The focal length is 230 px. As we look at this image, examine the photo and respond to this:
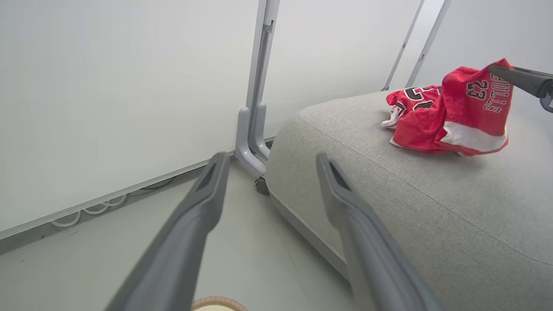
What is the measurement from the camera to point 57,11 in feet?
1.127

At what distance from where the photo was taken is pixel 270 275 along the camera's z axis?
56.3 cm

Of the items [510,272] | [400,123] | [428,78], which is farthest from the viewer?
[428,78]

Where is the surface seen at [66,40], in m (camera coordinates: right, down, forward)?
(-0.356, -0.194, 0.372)

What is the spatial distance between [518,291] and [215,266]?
53.8 cm

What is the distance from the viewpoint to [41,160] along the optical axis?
1.442 ft

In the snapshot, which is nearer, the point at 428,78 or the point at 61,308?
the point at 61,308

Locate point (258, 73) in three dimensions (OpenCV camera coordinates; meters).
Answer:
(-0.055, -0.256, 0.713)

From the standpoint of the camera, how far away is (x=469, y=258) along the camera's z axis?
0.315m

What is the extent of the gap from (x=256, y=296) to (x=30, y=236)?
547mm

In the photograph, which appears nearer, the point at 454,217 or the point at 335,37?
the point at 454,217

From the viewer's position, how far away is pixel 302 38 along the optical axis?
75.4 centimetres

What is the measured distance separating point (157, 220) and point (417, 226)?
23.90 inches

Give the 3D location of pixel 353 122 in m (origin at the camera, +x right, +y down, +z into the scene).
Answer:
(0.165, -0.071, 0.495)

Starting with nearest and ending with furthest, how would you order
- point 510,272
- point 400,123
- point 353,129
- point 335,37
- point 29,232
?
1. point 510,272
2. point 400,123
3. point 353,129
4. point 29,232
5. point 335,37

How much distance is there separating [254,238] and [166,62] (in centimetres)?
48.8

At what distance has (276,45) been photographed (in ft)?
2.302

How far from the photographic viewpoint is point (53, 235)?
54.7 cm

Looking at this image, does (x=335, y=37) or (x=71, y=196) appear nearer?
(x=71, y=196)

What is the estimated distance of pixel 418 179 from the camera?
37.6 centimetres

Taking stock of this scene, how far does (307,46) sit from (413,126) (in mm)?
525

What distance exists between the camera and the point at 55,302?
44.0 centimetres

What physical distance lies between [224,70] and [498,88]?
57.0 cm
